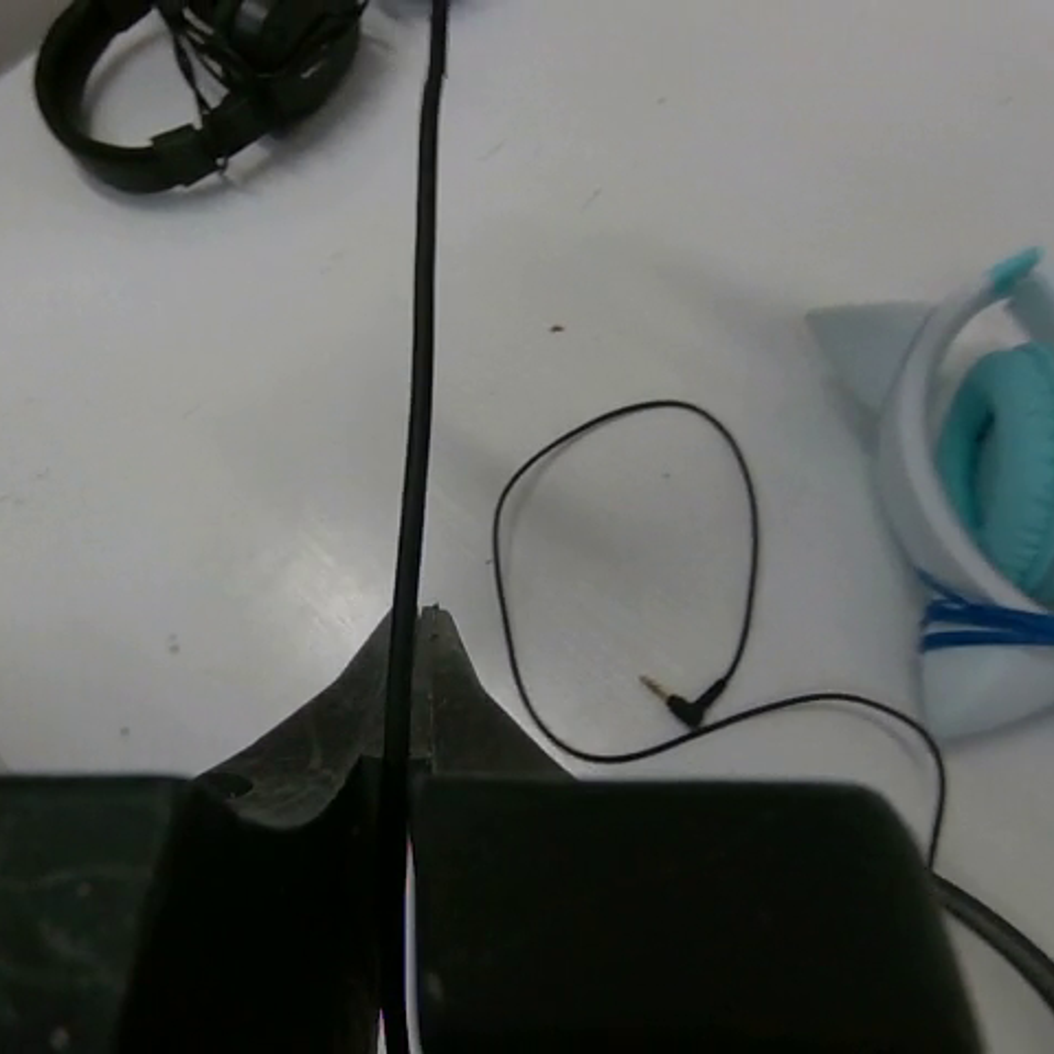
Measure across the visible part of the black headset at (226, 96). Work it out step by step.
Real span ≈ 16.4 cm
Opposite edges: (38, 96), (328, 96)
Span in pixels = 328 - 38 = 290 px
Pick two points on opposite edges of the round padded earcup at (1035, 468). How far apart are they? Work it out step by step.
Real span ≈ 8.5 cm
Opposite edges: (1035, 345), (1035, 598)
Span in pixels = 598 - 345 = 253 px
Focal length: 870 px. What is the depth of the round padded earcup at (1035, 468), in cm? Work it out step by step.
Depth = focal length × real span / span in pixels = 870 × 8.5 / 253 = 29.2 cm
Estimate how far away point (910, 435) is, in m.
0.304
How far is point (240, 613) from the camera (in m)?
0.370
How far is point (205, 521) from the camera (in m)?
0.391
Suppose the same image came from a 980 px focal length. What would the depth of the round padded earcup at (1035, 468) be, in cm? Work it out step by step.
Depth = focal length × real span / span in pixels = 980 × 8.5 / 253 = 32.9 cm
